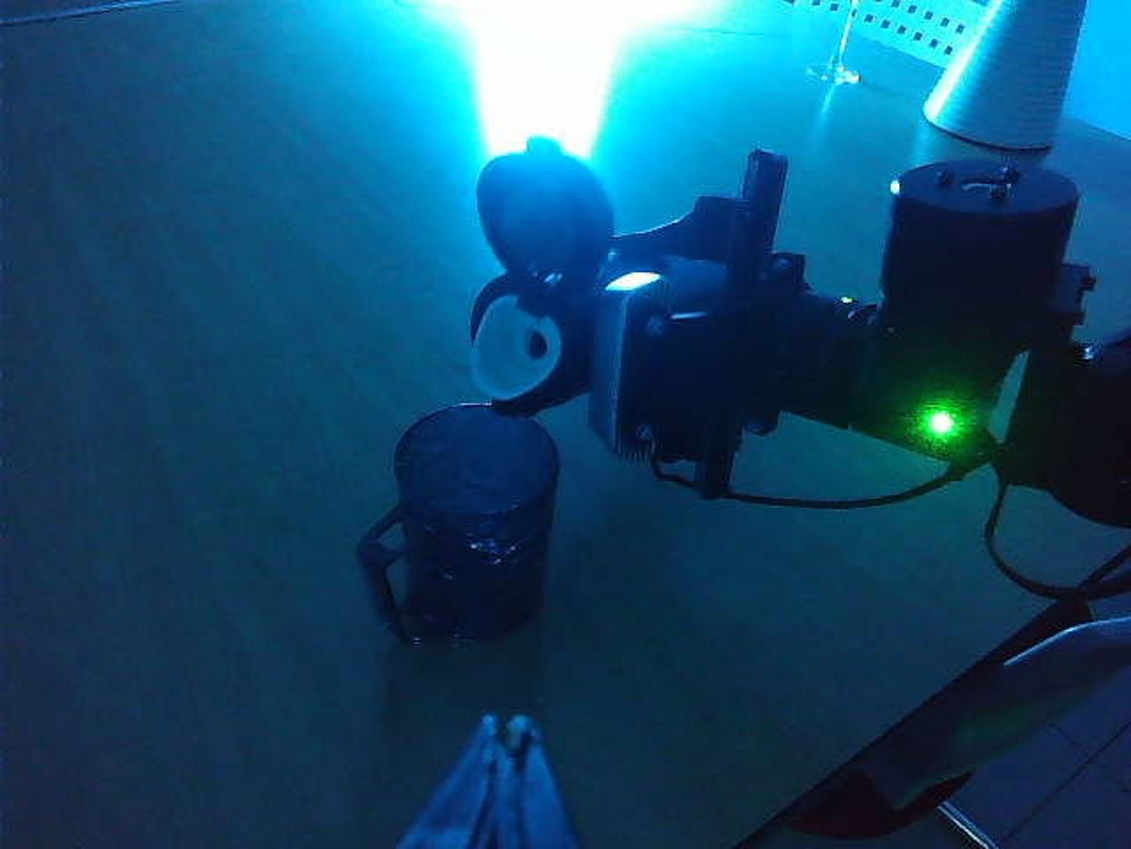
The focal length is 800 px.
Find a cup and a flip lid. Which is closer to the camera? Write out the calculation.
Cup: at (474, 540), depth ~ 36.5 cm
Flip lid: at (545, 213), depth ~ 32.2 cm
Compare the depths: 32.2 < 36.5
Closer: flip lid
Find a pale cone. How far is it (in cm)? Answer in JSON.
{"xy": [1015, 71], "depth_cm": 97.6}
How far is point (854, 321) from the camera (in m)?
0.339
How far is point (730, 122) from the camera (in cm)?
101.2
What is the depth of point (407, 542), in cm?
38.5
